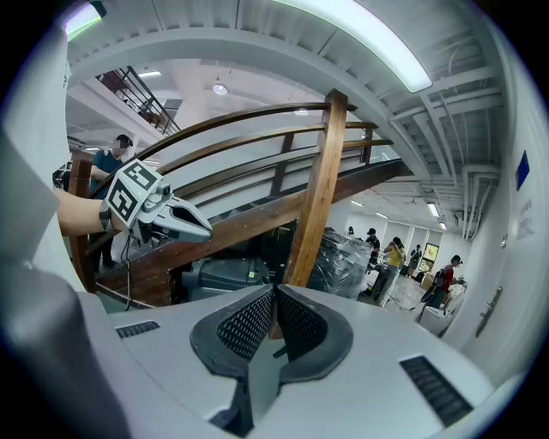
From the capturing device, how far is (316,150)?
0.838 metres

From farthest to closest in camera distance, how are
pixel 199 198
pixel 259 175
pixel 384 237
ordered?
pixel 384 237 → pixel 259 175 → pixel 199 198

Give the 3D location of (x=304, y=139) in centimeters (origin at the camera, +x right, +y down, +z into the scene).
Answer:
(52.3, -152.5, 213.9)

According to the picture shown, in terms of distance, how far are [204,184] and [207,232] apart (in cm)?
60.5

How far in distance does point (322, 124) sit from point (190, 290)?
5.068ft

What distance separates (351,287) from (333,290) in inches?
10.41

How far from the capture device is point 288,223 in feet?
4.572

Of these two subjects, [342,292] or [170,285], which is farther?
[342,292]

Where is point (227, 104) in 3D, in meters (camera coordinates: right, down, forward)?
(-0.652, -1.589, 1.333)

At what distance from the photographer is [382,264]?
7.499ft

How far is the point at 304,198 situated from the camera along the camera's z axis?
0.950m

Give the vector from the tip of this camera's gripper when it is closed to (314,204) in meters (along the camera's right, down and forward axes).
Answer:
(0.267, -0.167, 0.743)

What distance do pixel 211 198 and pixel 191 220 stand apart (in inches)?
77.42

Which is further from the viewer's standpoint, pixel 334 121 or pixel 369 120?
pixel 369 120

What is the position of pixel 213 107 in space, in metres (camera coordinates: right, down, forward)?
(-0.839, -1.524, 1.295)

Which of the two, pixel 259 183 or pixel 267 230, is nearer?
pixel 267 230

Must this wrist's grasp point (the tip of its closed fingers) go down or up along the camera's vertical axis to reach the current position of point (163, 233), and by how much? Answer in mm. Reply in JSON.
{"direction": "up", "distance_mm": 32}

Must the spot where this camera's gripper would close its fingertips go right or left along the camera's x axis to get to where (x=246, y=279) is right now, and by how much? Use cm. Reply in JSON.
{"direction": "left", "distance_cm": 18.9}

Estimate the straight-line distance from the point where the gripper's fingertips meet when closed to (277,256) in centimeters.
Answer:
142.8

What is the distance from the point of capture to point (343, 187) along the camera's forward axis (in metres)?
1.064

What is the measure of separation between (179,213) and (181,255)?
80.0cm

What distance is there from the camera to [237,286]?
0.767 metres

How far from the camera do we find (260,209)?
0.906 meters

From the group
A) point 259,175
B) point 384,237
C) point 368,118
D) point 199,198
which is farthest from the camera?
point 384,237

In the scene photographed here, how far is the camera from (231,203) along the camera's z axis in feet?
6.800

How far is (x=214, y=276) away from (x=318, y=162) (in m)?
1.054

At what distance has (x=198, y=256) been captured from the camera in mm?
837
